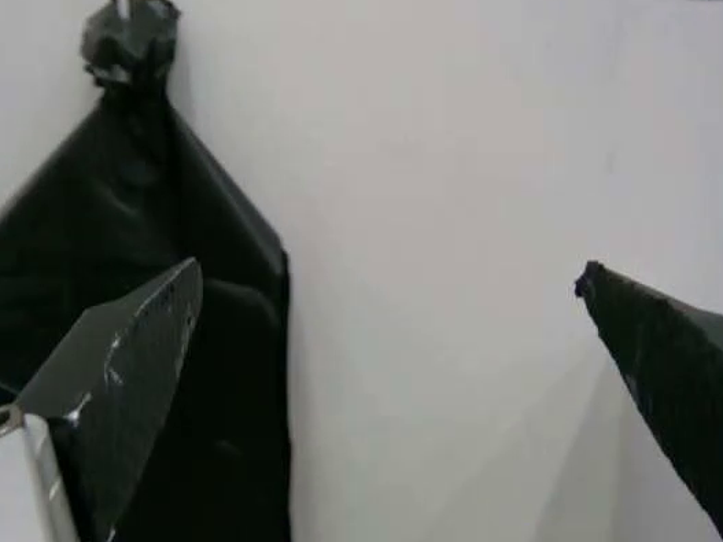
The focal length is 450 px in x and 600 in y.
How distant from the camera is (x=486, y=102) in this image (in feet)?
1.373

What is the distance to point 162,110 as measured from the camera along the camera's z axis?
37.9 cm

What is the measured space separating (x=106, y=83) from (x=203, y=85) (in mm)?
80

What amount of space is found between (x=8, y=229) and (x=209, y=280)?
17.6 cm

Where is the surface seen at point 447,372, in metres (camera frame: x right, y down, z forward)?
(0.085, 0.075, 0.447)

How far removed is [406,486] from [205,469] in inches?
7.88

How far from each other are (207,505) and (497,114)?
385mm

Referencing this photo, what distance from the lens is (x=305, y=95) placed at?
40.8 cm

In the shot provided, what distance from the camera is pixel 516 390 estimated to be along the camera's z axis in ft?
1.488

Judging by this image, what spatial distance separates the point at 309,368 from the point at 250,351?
76 mm

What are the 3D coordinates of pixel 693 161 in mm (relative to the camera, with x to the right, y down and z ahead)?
(318, -79, 437)

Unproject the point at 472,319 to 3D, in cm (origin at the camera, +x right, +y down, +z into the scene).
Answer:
(10.8, 3.5, 44.2)

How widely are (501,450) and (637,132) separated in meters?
0.266

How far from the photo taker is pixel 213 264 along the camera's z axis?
1.270 feet

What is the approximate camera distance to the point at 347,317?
0.435m

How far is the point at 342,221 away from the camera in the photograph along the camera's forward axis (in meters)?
0.423

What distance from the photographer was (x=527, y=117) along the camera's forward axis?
1.386 ft

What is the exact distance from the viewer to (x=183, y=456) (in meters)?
0.412
